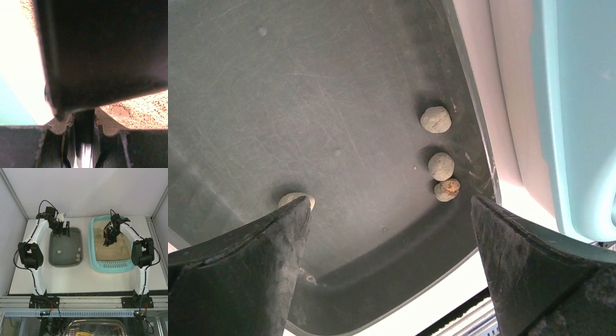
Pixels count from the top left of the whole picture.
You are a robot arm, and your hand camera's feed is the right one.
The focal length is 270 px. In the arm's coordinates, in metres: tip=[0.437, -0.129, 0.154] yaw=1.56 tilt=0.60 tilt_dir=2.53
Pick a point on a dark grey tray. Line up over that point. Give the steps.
Dark grey tray: at (307, 91)
Where the gripper would land: (341, 138)
Error right in the picture ≈ -0.026 m
Error up in the picture ≈ 0.046 m
Picture right, in the arm's axes = (cos(yaw), sin(yaw)) = (cos(1.56), sin(1.56)) = (0.011, 1.000)
Picture up, in the arm's axes = (-sin(yaw), cos(yaw)) = (-1.000, 0.011)
Move = error right × picture right + error up × picture up = -0.026 × (0.011, 1.000) + 0.046 × (-1.000, 0.011) = (-0.046, -0.025) m
New position = tip + move = (0.437, -0.129) + (-0.046, -0.025) = (0.391, -0.154) m
Length of the move = √((-0.046)² + (-0.025)²) = 0.052 m
Already lined up (within 0.02 m)? 0.052 ≥ 0.02, so no
